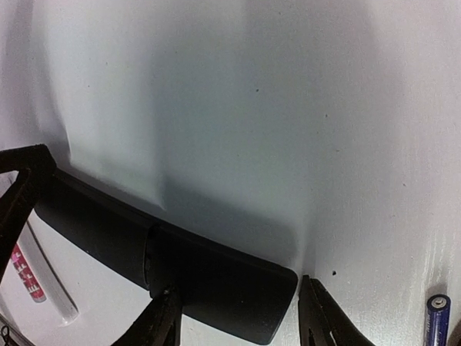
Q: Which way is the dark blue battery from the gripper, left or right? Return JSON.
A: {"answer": "right"}
